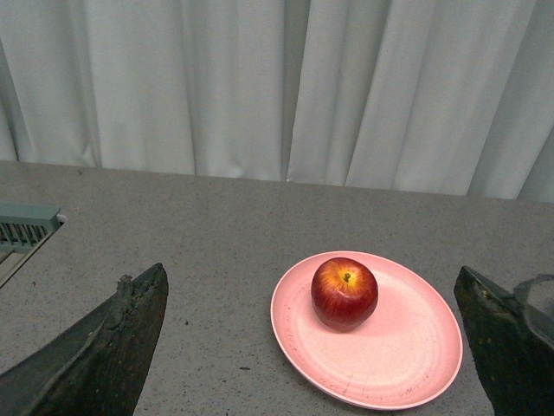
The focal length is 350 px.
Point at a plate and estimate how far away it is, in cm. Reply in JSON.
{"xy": [399, 360], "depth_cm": 39.4}
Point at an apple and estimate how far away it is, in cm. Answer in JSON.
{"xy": [344, 290], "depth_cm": 38.9}
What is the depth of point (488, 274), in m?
0.537
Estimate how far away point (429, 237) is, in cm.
60.7
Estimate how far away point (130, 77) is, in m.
0.646
